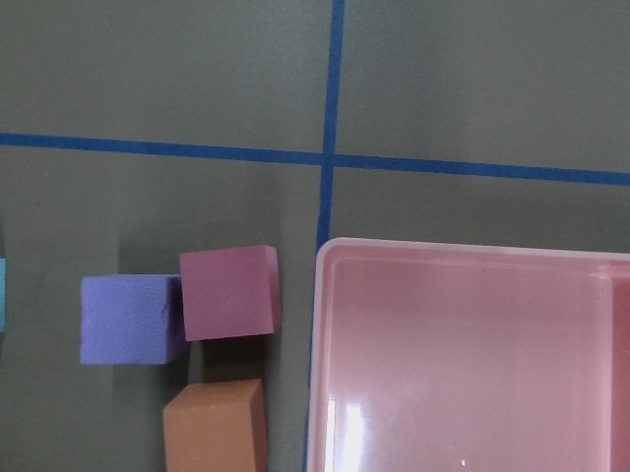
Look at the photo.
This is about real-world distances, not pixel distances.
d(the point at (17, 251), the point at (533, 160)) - 42.9 centimeters
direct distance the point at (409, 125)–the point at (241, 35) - 15.9 centimeters
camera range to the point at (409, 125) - 37.1 centimeters
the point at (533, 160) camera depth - 36.7 centimeters
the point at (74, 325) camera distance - 37.0 centimeters
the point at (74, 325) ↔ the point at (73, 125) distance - 16.6 centimeters
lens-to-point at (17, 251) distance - 37.4 centimeters
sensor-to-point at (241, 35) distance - 37.9 centimeters
